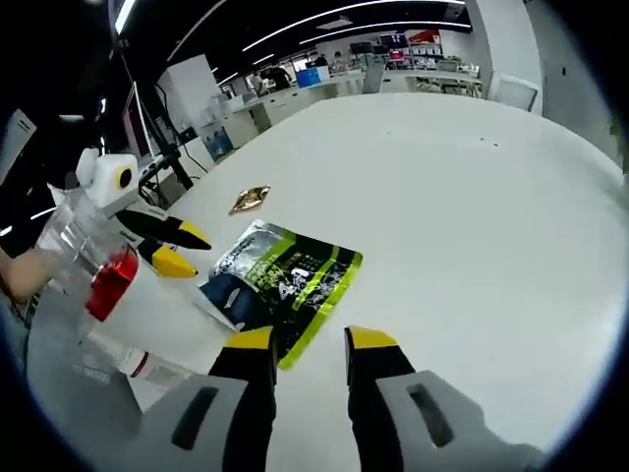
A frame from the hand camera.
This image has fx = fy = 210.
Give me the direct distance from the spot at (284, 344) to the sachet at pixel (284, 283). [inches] It's about 2.3 inches.
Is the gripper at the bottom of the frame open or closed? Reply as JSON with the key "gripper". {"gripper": "open"}
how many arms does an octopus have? Eight
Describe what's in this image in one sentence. A wrist-camera view of a white table in an office or lab, with a black and green packet, a small gold wrapper and a clear container with something red in it, while a second yellow-tipped gripper reaches in from the left.
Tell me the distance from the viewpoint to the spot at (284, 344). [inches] The camera is 5.6 inches from the spot at (284, 344).
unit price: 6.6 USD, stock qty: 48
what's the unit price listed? The unit price is 6.6 USD.
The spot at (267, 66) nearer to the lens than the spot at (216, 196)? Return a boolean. False
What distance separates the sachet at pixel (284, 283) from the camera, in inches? 7.2 inches, roughly.
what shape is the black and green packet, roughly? Flat and roughly rectangular
